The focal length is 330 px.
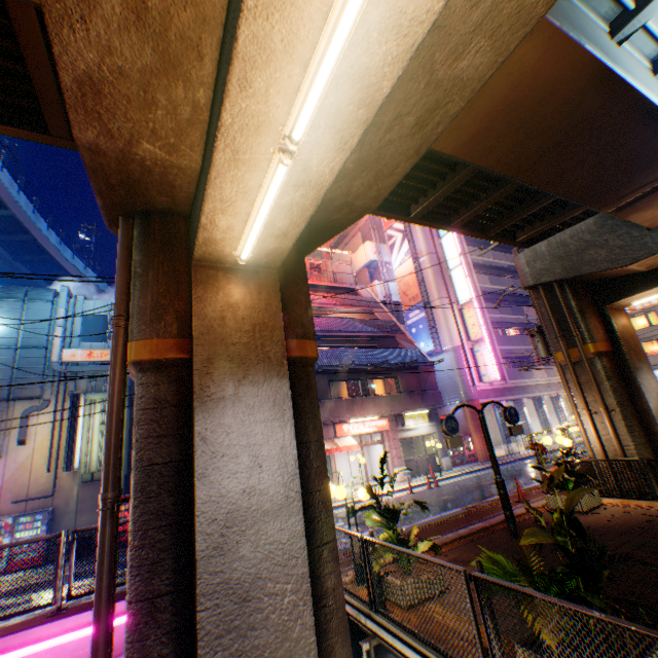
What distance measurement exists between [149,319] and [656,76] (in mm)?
10682

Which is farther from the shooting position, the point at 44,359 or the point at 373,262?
the point at 373,262

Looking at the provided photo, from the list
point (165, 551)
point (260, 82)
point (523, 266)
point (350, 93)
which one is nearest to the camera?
point (260, 82)

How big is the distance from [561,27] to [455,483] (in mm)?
19739

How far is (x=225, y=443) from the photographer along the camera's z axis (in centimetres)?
484

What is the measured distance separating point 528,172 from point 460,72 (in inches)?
158

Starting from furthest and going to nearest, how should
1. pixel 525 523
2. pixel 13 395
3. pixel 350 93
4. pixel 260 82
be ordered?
pixel 13 395 → pixel 525 523 → pixel 350 93 → pixel 260 82

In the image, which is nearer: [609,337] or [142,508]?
[142,508]

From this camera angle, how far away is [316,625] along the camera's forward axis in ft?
16.0

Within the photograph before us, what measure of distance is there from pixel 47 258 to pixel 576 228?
4346 cm

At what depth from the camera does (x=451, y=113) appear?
14.2 feet

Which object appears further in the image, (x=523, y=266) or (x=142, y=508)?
(x=523, y=266)

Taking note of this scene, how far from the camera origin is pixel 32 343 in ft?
53.4

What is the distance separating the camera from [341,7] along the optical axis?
2.56 metres

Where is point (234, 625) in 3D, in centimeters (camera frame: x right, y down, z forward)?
(-119, 375, 416)

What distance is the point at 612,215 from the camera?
8953mm

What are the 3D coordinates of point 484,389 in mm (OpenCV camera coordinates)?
(12938, 4996, 27328)

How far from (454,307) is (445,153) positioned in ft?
79.8

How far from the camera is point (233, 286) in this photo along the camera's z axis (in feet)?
18.9

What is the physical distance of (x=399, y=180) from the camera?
17.5 ft

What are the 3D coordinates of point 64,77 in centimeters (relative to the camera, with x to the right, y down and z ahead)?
(-266, -252, 330)

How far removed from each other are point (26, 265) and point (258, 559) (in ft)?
144

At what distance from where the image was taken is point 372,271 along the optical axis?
37.4m
